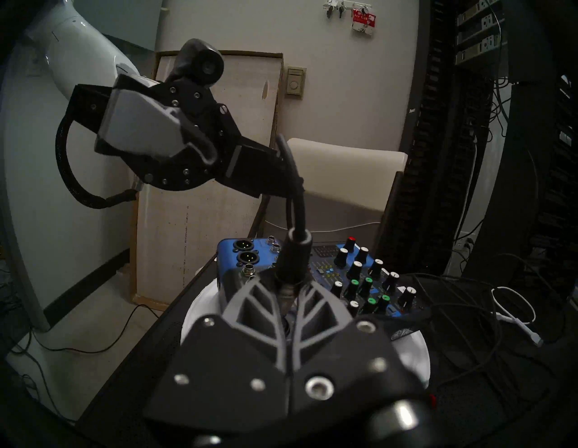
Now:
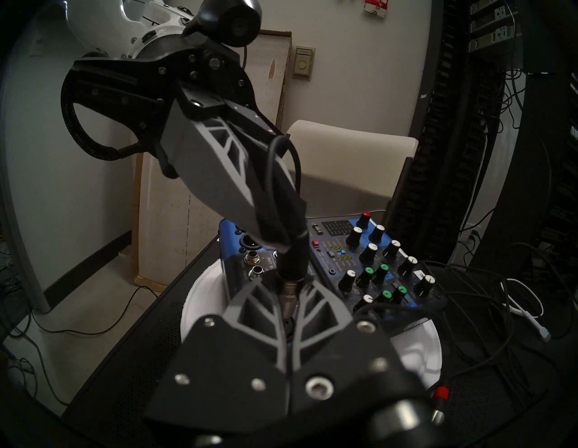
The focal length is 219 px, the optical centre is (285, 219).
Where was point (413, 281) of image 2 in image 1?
[397, 295]
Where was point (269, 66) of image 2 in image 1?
[262, 87]
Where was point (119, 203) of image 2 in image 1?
[117, 222]
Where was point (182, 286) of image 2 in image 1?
[182, 305]
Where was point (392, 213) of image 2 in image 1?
[385, 227]
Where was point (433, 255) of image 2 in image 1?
[429, 264]
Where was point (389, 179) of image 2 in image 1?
[380, 193]
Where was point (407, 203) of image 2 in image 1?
[401, 215]
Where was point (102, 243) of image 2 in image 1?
[100, 262]
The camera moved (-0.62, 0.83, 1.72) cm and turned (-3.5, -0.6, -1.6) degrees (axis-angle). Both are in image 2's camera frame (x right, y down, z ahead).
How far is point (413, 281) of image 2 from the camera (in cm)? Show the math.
In image 1: (397, 295)
Lens distortion: too large to triangulate
Depth ≈ 19.8 cm
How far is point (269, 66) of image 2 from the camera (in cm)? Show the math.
In image 1: (262, 87)
Lens distortion: too large to triangulate
Depth ≈ 84.6 cm
